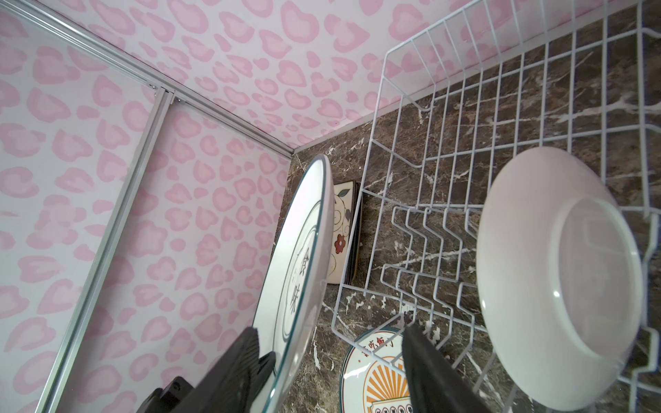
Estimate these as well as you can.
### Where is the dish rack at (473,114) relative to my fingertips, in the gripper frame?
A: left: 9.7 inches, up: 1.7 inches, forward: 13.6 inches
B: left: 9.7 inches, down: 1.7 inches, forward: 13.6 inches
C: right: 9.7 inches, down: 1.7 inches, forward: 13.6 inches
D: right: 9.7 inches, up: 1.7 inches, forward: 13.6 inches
D: right: 9.7 inches, up: 1.7 inches, forward: 13.6 inches

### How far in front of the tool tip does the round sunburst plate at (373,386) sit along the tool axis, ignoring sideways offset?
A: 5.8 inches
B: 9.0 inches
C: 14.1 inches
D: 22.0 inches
A: 5.8 inches

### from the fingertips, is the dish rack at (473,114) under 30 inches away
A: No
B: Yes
B: Yes

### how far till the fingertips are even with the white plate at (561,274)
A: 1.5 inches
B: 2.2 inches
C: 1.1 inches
B: 2.2 inches

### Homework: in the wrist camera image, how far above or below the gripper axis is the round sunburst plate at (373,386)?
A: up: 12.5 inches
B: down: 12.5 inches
B: down: 12.5 inches

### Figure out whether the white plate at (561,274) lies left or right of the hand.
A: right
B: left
A: right

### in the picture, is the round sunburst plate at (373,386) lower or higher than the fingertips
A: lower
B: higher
A: lower

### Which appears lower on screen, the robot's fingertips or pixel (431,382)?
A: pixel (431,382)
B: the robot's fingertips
A: pixel (431,382)

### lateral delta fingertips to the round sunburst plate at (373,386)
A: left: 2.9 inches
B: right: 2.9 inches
B: right: 2.9 inches

